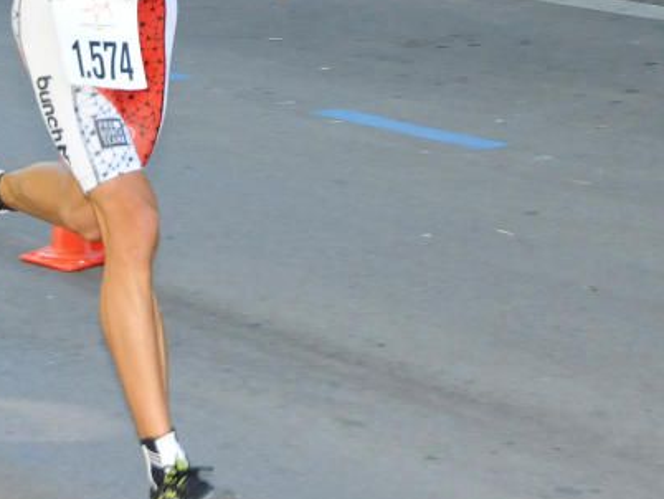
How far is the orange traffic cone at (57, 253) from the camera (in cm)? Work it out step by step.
Opposite edges: (20, 260), (104, 253)
Real size ≈ 23.8 cm
Size in the image = √((104 − 20)² + (260 − 253)²) = 84 px
Focal length ≈ 2460 px
Distance = focal length × real size / size in the image = 2460 × 23.8 / 84 = 697.0 cm
